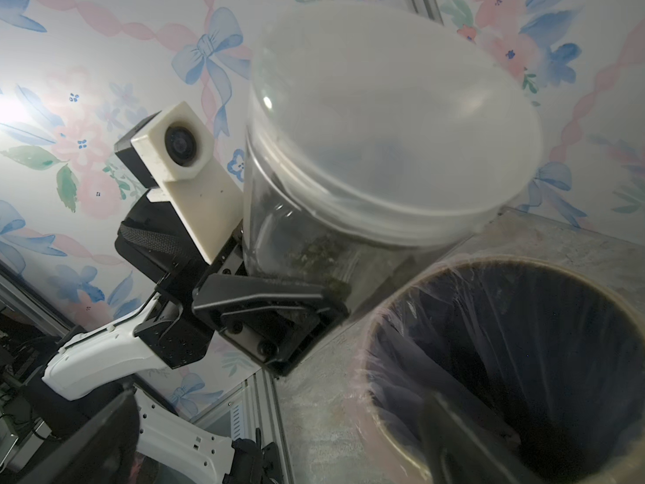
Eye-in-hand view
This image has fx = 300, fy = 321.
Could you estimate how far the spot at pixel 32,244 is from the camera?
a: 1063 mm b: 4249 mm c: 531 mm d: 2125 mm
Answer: c
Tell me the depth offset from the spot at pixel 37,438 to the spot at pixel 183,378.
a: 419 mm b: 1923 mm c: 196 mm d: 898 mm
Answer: a
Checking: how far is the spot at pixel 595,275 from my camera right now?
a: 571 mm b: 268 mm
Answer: a
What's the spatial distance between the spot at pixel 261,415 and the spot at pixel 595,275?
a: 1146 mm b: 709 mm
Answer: b
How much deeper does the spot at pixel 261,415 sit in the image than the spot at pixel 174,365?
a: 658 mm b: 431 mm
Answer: b
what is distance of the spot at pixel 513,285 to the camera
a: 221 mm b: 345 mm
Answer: b
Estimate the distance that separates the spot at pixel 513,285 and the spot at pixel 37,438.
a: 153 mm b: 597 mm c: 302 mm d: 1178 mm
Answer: b
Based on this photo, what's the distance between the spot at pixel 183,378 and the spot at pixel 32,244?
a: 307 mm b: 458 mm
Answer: b
